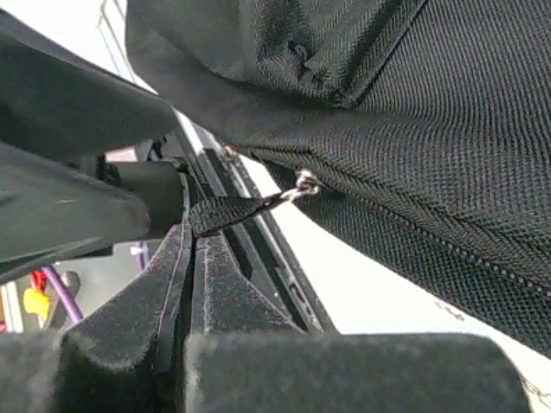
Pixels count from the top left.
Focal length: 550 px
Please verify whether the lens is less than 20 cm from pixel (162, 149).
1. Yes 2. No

2

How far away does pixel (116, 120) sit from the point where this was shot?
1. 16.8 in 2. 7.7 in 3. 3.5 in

2

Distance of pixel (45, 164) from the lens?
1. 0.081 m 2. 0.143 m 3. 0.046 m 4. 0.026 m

2

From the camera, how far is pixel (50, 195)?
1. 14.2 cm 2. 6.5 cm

1

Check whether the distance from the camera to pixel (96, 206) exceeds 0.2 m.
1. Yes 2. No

2

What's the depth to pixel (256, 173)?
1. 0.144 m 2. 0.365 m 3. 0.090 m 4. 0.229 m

2

